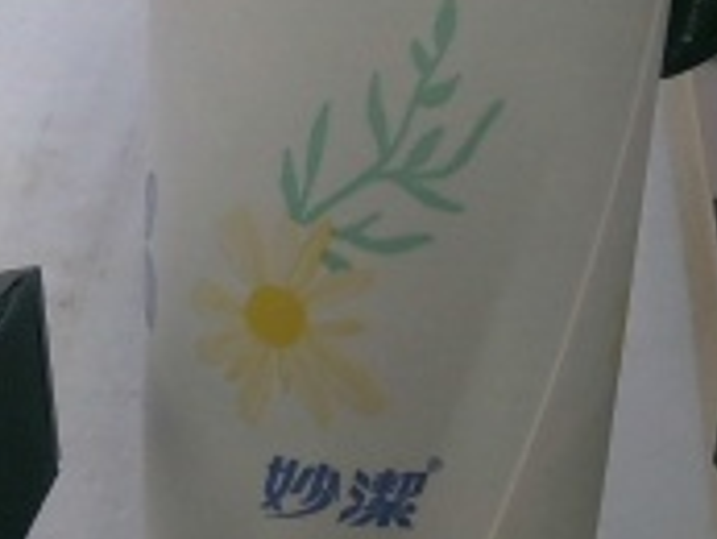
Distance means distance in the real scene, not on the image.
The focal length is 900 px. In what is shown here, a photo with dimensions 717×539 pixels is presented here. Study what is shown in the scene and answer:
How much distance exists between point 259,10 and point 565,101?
0.093 feet

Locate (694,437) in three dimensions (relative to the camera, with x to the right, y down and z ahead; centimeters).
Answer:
(7.2, 3.7, 19.8)

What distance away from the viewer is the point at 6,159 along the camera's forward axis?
228 millimetres

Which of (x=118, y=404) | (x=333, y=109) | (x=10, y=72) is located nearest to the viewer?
(x=333, y=109)

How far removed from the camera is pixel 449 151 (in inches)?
3.06

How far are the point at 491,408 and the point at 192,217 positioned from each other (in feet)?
0.11

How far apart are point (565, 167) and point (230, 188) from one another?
0.099 ft

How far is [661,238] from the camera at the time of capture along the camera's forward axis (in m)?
0.23

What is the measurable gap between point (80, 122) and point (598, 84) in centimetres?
18.3

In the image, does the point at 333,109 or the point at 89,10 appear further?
the point at 89,10

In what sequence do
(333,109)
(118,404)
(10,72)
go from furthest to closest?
(10,72)
(118,404)
(333,109)

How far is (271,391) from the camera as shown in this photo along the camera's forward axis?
0.266 feet

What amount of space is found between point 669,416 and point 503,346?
0.13m

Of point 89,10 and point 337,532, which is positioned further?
point 89,10

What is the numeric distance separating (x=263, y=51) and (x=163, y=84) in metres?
0.01

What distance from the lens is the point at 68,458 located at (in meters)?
0.18

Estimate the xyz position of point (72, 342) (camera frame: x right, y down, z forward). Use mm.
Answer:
(-64, 16, 199)

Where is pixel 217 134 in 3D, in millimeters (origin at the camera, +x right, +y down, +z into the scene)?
(-13, -12, 82)

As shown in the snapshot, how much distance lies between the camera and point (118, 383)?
194mm

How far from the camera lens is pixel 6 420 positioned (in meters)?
0.09

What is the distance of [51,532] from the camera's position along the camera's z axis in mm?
173

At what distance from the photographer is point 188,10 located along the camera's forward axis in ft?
0.28
